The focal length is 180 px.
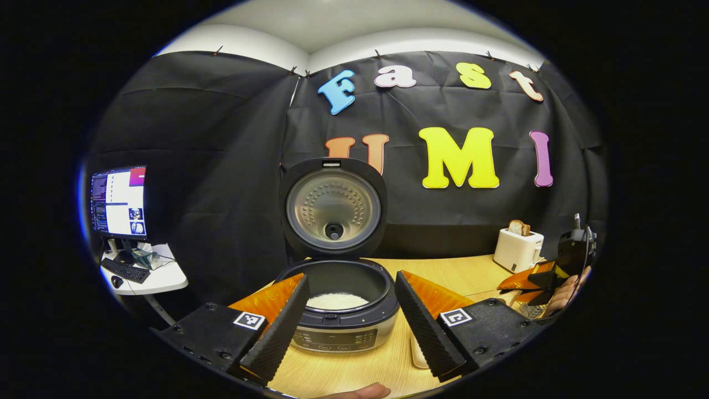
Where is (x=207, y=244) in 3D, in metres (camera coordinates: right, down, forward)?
(-0.686, 0.232, 0.594)

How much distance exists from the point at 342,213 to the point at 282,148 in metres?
0.812

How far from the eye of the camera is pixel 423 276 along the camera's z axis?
0.518 m

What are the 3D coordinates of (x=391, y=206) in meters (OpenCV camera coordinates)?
(0.164, 0.029, 0.733)

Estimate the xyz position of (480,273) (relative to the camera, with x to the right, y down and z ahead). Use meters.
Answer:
(0.453, 0.291, 0.447)

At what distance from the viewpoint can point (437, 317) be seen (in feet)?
0.214

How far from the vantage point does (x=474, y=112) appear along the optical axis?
533 millimetres

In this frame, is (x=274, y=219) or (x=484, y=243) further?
(x=274, y=219)

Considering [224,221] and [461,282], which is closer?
[461,282]

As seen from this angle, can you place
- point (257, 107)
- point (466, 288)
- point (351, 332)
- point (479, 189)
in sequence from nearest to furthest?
point (351, 332)
point (466, 288)
point (479, 189)
point (257, 107)

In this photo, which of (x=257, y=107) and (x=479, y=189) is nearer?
(x=479, y=189)

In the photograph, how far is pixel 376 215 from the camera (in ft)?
1.149

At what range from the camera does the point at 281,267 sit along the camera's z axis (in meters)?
0.947

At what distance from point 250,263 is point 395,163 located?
93.8cm

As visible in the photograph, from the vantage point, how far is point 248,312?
0.208 feet

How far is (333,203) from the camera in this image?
1.141 ft

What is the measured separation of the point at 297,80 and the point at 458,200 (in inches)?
52.13

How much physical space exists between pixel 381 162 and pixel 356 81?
1.964 ft

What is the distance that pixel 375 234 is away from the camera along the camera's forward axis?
0.359 meters

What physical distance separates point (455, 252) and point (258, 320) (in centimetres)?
78.2

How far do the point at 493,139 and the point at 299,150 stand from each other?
96.6cm

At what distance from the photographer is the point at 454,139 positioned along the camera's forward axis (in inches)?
23.48

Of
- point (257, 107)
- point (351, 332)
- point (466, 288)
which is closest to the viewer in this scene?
point (351, 332)
